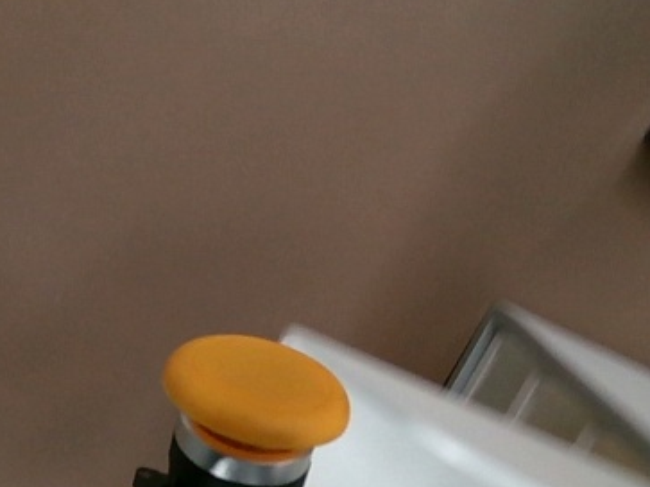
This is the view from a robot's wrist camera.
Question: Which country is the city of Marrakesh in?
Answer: Morocco

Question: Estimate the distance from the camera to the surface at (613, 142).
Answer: 45.9 centimeters

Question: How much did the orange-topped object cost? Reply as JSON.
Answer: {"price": null, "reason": "can't tell from the photo"}

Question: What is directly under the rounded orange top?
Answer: A silver band with a black part below it is under the orange top.

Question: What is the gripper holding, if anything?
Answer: Can't tell; no gripper is clearly visible

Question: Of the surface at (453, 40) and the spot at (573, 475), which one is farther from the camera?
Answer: the surface at (453, 40)

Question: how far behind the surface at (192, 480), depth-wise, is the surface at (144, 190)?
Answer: 30.7 centimeters

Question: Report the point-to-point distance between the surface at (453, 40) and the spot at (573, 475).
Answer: 27.2 centimeters

